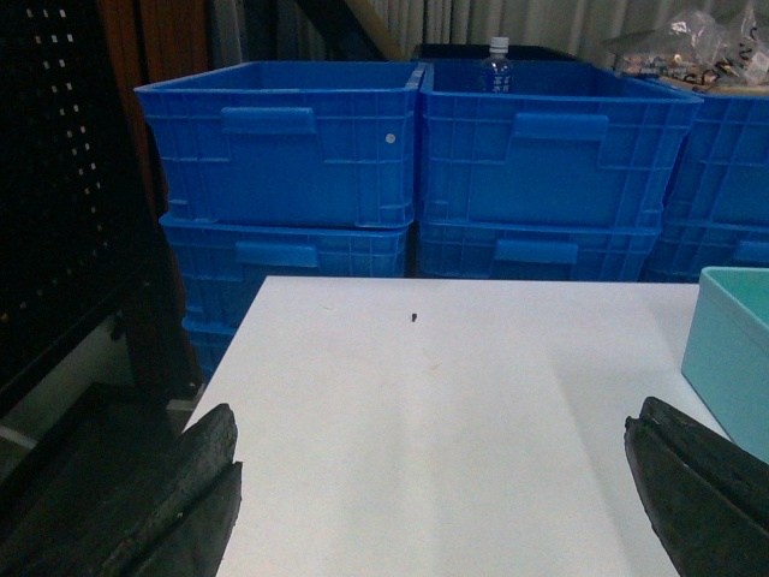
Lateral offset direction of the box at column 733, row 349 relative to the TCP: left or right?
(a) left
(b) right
(b)
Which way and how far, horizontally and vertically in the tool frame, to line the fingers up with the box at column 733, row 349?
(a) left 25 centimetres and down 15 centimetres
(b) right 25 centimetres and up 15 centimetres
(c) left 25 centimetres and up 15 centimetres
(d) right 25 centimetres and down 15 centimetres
(d)
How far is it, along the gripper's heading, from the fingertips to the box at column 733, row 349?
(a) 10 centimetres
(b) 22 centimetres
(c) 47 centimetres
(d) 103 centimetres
(b)
